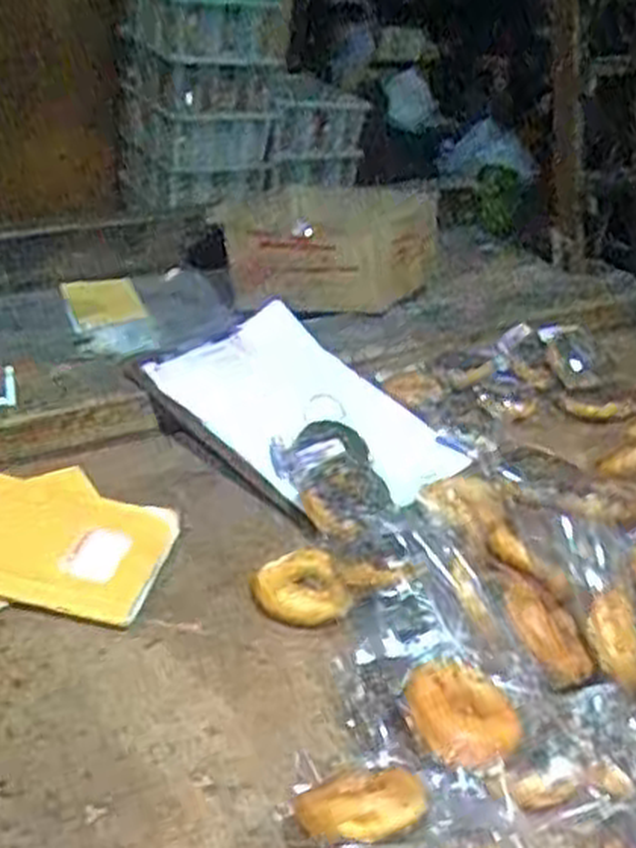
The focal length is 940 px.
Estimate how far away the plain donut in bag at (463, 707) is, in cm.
68.0
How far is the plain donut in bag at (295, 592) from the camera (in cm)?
84.4
